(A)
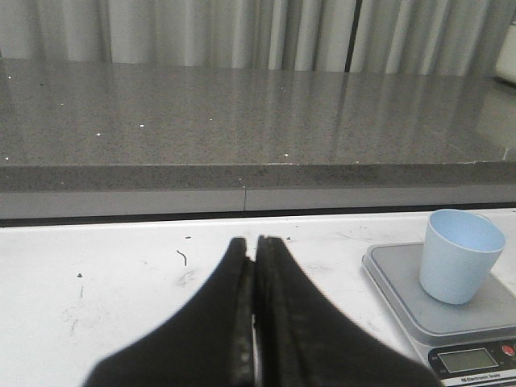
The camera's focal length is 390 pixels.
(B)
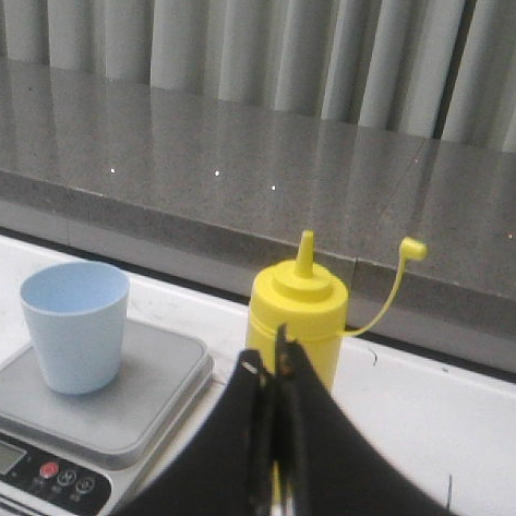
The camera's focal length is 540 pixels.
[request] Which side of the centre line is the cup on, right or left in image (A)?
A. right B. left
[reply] A.
